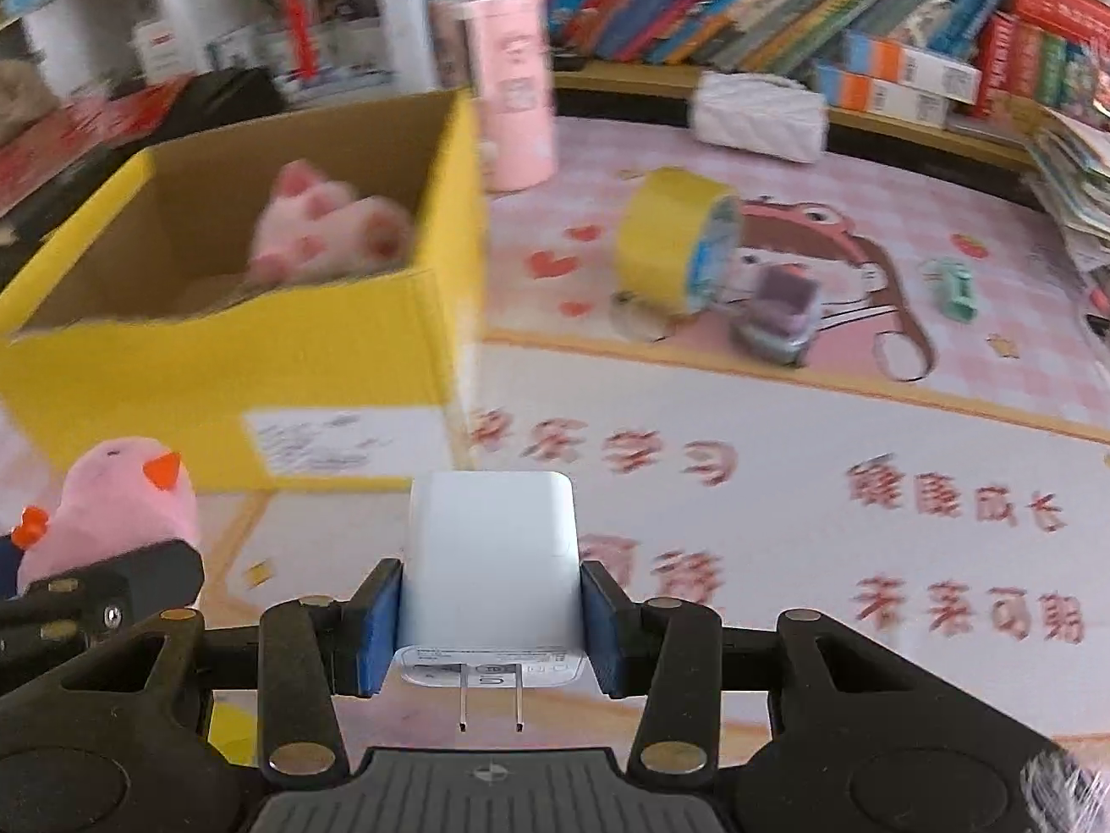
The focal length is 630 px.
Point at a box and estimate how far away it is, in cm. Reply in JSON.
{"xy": [239, 362], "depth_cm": 23.6}
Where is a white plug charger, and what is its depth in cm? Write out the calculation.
Location: (493, 561)
Opposite edges: (488, 688), (490, 472)
Size in pixels = sqrt((490 - 488)^2 + (688 - 472)^2) = 216 px
Real size ≈ 5.0 cm
Distance from the camera = focal length * real size / size in pixels = 630 * 5.0 / 216 = 14.6 cm
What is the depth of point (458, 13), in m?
0.382
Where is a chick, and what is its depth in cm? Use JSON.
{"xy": [121, 510], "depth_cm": 16.0}
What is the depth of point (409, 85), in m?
0.643
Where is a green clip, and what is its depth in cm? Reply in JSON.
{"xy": [954, 286], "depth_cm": 34.0}
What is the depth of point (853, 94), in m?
0.498
